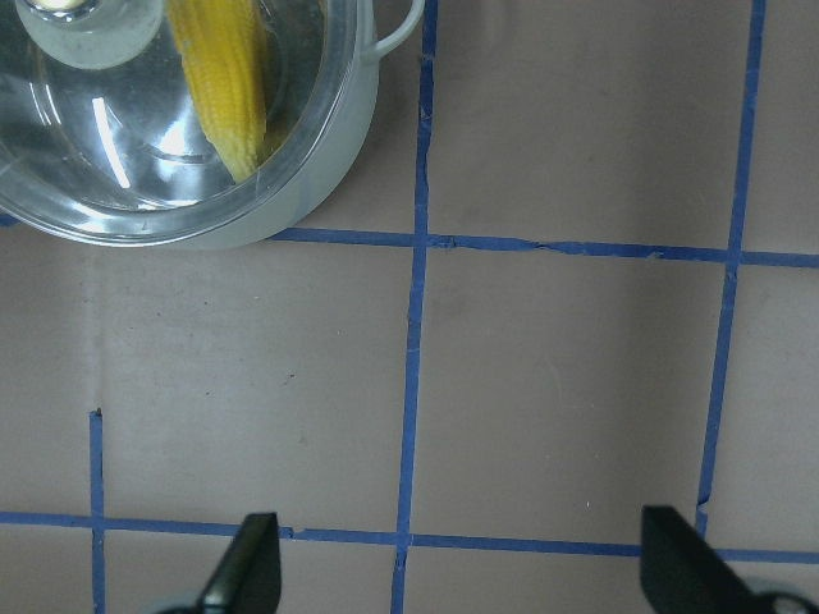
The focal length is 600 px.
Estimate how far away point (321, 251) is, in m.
0.45
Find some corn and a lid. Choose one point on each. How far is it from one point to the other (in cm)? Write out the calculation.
Corn: at (220, 39), depth: about 34.5 cm
Lid: at (109, 160), depth: about 39.3 cm
Difference in the image plane: about 10.7 cm
Depth difference = 39.3 - 34.5 = 4.8 cm
Straight-line distance = sqrt(difference in the image plane^2 + depth difference^2) = sqrt(10.7^2 + 4.8^2) = 11.7 cm
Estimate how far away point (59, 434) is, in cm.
47.0
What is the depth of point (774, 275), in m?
0.45
